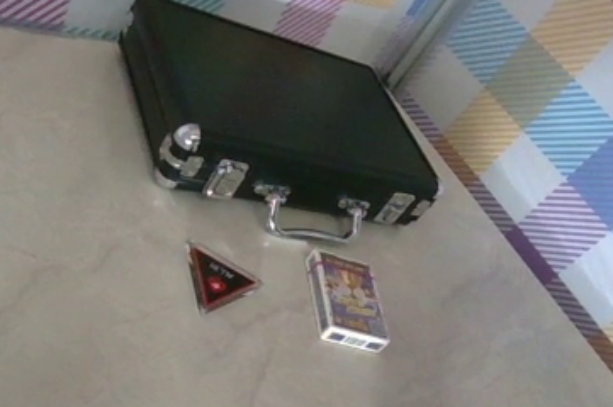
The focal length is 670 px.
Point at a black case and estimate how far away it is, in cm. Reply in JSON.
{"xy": [253, 116], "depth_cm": 57.2}
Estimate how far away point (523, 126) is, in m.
0.884
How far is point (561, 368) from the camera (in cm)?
70.5
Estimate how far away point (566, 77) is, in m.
0.834
